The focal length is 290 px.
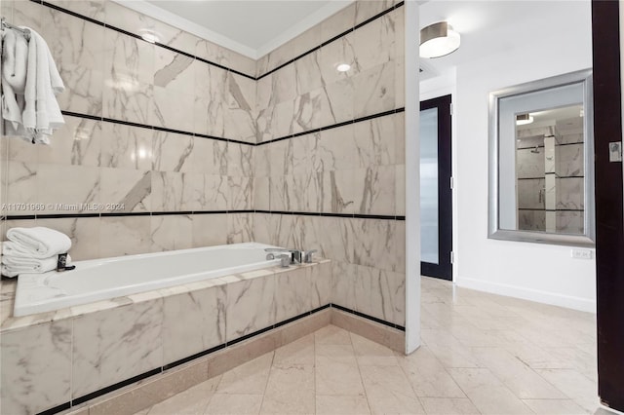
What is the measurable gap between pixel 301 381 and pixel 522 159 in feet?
9.53

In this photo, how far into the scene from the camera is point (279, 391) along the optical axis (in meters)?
1.41

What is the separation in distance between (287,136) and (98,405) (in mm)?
2177

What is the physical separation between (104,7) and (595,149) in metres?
3.18

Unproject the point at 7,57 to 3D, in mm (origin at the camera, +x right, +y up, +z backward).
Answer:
(-1371, 673, -1283)

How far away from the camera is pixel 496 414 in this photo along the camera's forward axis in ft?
4.10

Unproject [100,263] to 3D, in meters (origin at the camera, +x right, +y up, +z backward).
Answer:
(-1.41, -0.38, -1.91)

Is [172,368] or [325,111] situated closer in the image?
[172,368]

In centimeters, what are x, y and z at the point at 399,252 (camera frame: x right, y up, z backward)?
(57, -30, -187)

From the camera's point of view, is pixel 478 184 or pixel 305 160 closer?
pixel 305 160

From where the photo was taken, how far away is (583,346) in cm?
186

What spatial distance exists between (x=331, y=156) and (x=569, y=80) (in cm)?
230

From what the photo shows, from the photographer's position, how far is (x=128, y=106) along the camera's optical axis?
2164 millimetres

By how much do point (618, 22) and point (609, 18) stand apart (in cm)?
4

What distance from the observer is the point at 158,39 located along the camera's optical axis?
2322 mm

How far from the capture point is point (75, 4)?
195 cm

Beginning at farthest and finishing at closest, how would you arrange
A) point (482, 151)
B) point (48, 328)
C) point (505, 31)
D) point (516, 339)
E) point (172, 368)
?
point (482, 151) > point (505, 31) > point (516, 339) > point (172, 368) > point (48, 328)

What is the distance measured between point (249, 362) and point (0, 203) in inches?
68.9

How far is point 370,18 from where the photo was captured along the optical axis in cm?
201

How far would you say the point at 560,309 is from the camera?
2.52 metres

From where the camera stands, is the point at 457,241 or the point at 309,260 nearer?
the point at 309,260

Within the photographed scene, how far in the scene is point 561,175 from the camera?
2615 mm

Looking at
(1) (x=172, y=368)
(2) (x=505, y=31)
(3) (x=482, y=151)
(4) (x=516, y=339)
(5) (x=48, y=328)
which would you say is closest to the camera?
(5) (x=48, y=328)
